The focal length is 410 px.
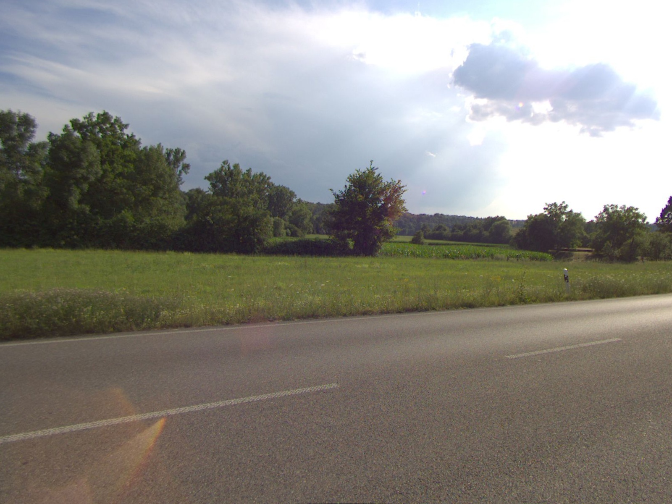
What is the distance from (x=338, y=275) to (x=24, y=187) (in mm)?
30633

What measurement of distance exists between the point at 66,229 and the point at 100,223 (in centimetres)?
241

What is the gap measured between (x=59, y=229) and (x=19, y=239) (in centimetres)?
290

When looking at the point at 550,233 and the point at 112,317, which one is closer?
the point at 112,317

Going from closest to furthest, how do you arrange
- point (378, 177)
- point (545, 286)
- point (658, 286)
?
point (545, 286), point (658, 286), point (378, 177)

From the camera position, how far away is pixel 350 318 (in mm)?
8739

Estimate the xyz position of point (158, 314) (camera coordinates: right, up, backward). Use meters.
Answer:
(-3.28, -1.12, -7.76)

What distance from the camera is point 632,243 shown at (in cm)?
5875

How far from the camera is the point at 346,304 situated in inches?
396

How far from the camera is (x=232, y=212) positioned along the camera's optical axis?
39233mm

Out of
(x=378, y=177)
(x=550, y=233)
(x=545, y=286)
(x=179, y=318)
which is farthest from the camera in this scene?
(x=550, y=233)

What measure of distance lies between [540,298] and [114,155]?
166 feet

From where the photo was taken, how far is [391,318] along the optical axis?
877cm

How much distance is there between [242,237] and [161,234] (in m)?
6.93

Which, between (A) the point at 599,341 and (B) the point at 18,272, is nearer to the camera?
(A) the point at 599,341

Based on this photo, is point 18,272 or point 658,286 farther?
point 658,286

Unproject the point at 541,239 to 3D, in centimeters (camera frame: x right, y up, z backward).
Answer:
(3619, 216, -7171)

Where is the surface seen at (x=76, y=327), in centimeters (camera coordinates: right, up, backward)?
(-433, -121, -705)

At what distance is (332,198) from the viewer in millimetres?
43479

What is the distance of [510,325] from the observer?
27.1ft

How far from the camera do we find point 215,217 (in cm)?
3819

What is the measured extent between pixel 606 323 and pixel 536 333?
2.46 meters

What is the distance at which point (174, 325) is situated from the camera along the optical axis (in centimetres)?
760
